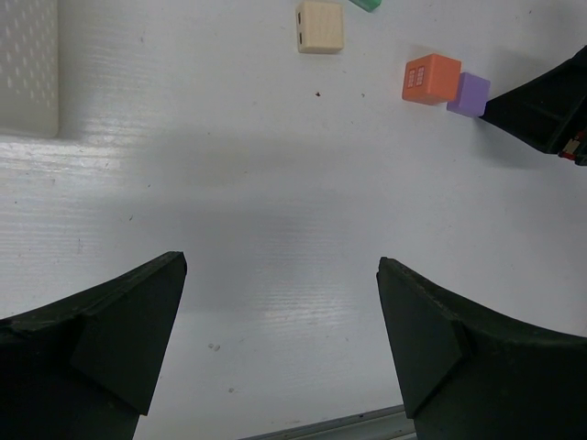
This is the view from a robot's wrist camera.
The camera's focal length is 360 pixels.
Q1. What's the straight distance from the beige block seen at column 318, row 18 over to the orange-red cube seen at column 431, row 82 in millimetres?
A1. 95 millimeters

Q2. The orange-red cube seen at column 431, row 82: how wide in millimetres?
A2. 40 millimeters

Q3. What is the distance between the camera and the orange-red cube seen at column 431, row 82 in millimetres?
A3. 266 millimeters

Q4. Tell me: the white perforated box seen at column 29, row 82 or the beige block seen at column 318, row 18, which is nearer the camera?
A4. The white perforated box

